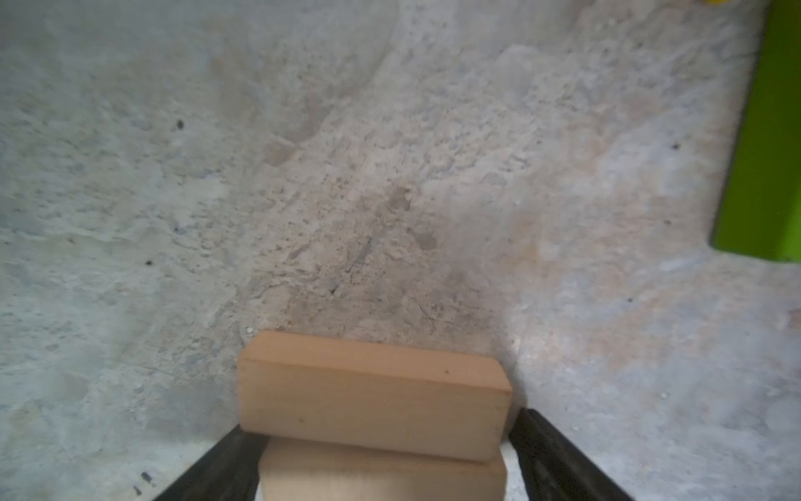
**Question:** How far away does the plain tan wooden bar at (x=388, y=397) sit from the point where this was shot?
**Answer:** Depth: 77 mm.

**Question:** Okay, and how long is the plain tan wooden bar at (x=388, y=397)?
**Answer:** It's 74 mm long.

